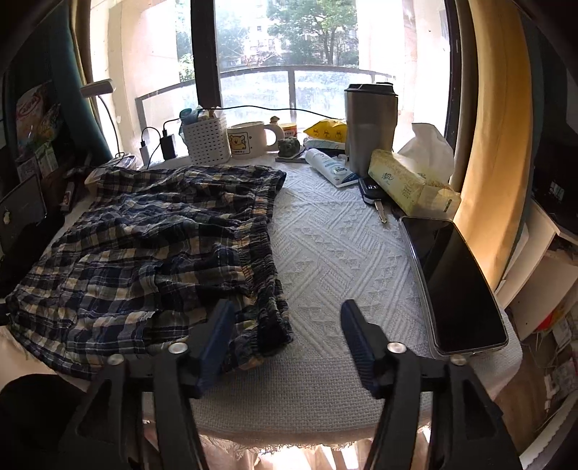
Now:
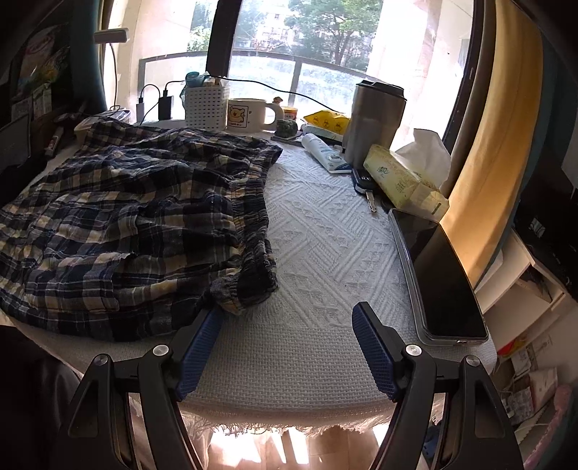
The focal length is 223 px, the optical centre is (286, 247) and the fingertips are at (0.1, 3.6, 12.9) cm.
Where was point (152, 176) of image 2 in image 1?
[162, 234]
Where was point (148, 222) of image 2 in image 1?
[165, 280]
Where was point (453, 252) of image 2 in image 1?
[467, 249]
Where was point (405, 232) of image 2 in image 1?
[417, 239]
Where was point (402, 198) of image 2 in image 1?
[410, 203]
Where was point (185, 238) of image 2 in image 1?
[200, 294]
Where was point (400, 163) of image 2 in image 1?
[404, 165]
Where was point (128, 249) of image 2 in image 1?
[153, 305]
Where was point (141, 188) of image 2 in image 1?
[156, 243]
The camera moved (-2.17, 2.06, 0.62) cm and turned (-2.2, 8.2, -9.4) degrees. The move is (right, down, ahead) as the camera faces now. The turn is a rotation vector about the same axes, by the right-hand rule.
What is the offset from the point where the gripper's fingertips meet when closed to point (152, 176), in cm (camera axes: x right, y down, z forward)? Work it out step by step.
Match in image 1: (162, 234)
Lens distortion: too large to triangulate
Estimated depth ≈ 17.3 cm
Right of the camera ≈ -12.5 cm
Down from the camera ≈ -6.6 cm
From the fingertips = (right, down, depth) - fingertips = (-12.5, -6.6, 17.3) - (0.1, 3.6, 12.9) = (-12.6, -10.2, 4.4) cm
Is that point where the fingertips would close? no
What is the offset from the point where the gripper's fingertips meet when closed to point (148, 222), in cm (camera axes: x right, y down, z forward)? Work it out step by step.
Match in image 1: (165, 280)
Lens distortion: too large to triangulate
Estimated depth ≈ 13.9 cm
Right of the camera ≈ -10.0 cm
Down from the camera ≈ -1.9 cm
From the fingertips = (right, down, depth) - fingertips = (-10.0, -1.9, 13.9) - (0.1, 3.6, 12.9) = (-10.1, -5.5, 1.0) cm
Is that point where the fingertips would close? no
